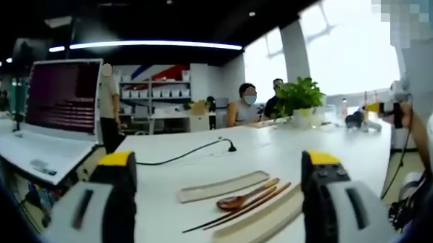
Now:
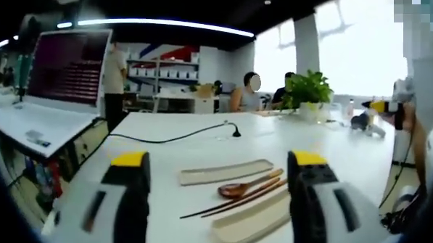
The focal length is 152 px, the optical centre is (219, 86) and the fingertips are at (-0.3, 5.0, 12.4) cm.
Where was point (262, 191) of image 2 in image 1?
[260, 201]
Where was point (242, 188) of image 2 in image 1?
[240, 200]
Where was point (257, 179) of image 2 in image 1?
[253, 190]
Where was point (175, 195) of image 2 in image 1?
[175, 213]
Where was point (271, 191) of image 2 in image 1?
[268, 200]
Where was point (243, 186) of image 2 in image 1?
[240, 199]
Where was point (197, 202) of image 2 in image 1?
[197, 217]
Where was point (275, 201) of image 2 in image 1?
[273, 209]
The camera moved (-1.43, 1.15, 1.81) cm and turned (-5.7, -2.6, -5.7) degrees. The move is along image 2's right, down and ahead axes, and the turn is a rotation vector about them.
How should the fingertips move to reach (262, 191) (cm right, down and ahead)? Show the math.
Same point in image 1: (260, 201)
Lens distortion: too large to triangulate
Depth ≈ 24.1 cm
Right of the camera ≈ 8.5 cm
Down from the camera ≈ 21.0 cm
From the fingertips = (right, down, depth) - fingertips = (8.5, 21.0, 24.1) - (-0.3, 5.0, 12.4) = (8.8, 16.0, 11.7) cm
Between the fingers? no
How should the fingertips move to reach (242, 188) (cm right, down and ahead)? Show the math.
Same point in image 1: (240, 200)
Lens distortion: too large to triangulate
Depth ≈ 24.8 cm
Right of the camera ≈ 4.5 cm
Down from the camera ≈ 19.9 cm
From the fingertips = (right, down, depth) - fingertips = (4.5, 19.9, 24.8) - (-0.3, 5.0, 12.4) = (4.8, 14.9, 12.4) cm
Between the fingers? no
